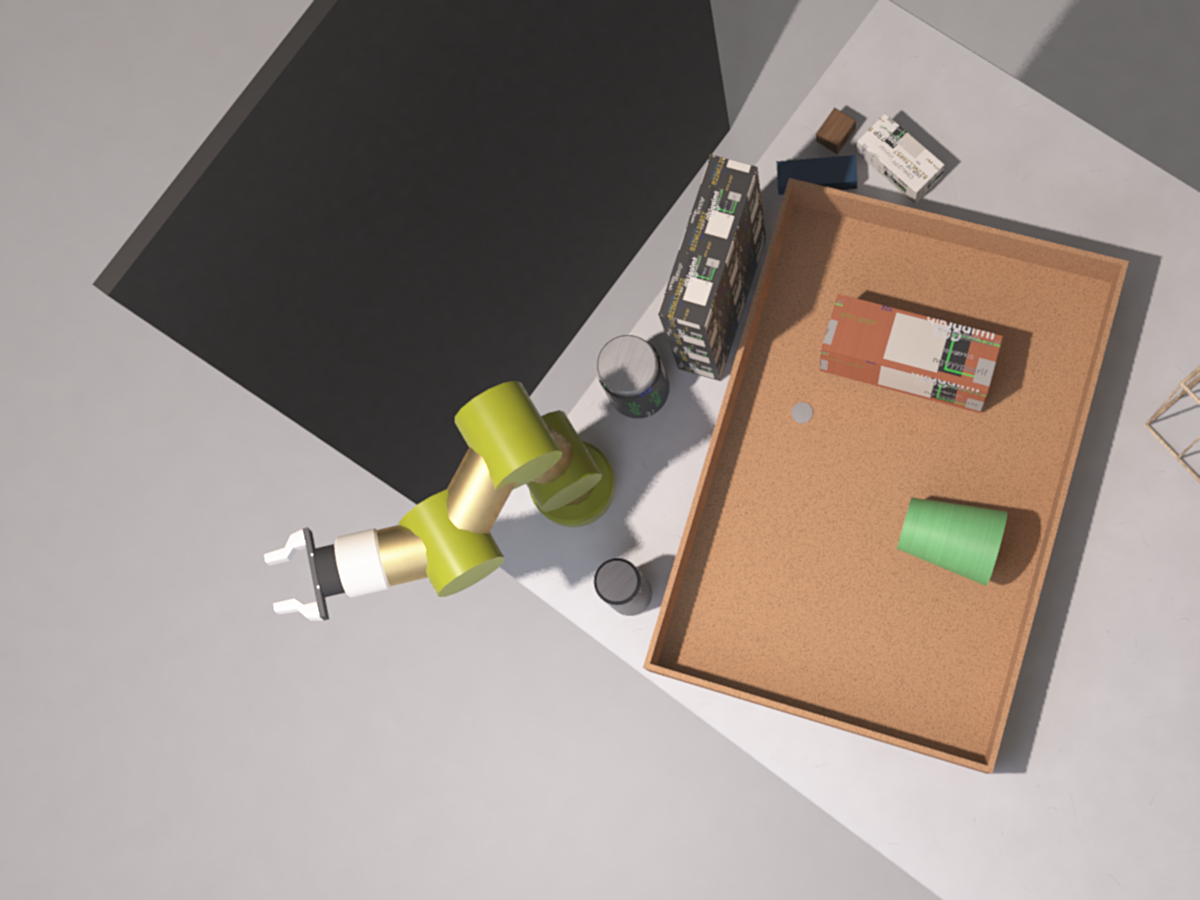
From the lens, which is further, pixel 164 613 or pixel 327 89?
pixel 164 613

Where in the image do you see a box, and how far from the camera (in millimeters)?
(714, 268), 1842 millimeters

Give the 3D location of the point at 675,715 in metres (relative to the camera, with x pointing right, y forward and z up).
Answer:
(0.128, 2.917, -0.449)

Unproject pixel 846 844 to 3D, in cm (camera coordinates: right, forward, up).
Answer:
(40.6, 284.1, -64.9)

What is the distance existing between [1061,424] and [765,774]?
3.511 feet

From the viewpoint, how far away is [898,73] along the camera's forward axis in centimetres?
212.3

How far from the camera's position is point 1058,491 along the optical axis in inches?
77.36

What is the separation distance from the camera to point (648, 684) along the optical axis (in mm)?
2933

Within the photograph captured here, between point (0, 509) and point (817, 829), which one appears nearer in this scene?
point (817, 829)

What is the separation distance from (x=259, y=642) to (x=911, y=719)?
1.43 meters

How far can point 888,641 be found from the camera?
1.99 m

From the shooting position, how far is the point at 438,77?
1969 mm

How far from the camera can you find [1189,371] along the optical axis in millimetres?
2008

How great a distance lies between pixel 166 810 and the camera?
9.846ft

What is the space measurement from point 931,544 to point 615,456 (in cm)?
39.4

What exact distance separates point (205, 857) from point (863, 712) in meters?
1.46

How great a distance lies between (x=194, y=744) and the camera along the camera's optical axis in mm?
3017
